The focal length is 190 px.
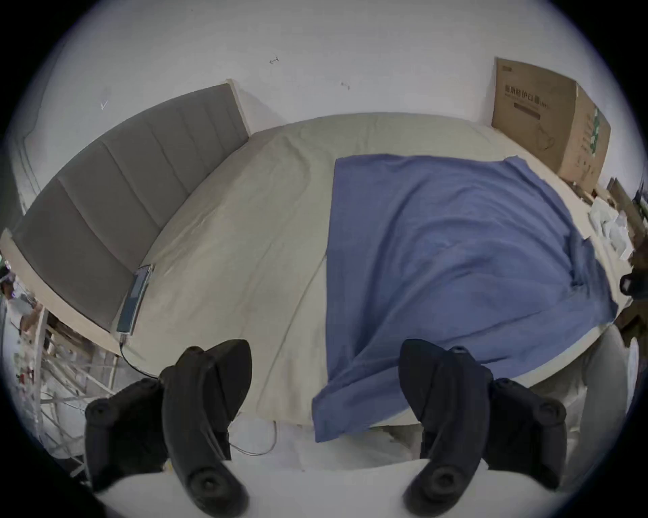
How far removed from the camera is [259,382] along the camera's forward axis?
0.169 metres

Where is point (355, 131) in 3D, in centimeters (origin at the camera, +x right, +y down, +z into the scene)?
(11.1, -45.8, 58.2)

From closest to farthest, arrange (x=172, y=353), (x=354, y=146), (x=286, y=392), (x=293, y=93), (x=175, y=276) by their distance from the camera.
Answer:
(x=286, y=392) → (x=172, y=353) → (x=175, y=276) → (x=354, y=146) → (x=293, y=93)

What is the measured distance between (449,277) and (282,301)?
8.02 inches

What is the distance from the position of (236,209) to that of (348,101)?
89.0cm

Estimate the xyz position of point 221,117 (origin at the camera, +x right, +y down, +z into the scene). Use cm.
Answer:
(-46.9, -65.0, 63.5)

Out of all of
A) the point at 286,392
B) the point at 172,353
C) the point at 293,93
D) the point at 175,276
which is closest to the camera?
the point at 286,392

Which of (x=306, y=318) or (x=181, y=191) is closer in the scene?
(x=306, y=318)

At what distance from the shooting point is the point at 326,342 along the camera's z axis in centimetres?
18.6

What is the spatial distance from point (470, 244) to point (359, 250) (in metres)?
0.159

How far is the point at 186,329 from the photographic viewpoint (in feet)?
0.709

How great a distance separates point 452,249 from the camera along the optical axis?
0.219 m

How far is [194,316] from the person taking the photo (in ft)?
0.745

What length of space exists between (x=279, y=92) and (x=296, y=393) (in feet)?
3.940

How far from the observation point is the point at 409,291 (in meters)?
0.199

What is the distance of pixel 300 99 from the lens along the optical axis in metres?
0.785

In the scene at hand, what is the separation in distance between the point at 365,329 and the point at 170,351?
10.69 inches

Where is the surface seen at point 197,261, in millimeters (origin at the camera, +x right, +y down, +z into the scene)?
(-226, 4, 297)

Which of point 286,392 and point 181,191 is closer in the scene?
point 286,392

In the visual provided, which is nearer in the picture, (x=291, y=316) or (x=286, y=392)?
(x=286, y=392)

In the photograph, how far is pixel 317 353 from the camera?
182 mm

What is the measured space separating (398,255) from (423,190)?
164 millimetres

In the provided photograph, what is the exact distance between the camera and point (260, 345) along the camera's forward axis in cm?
19.4
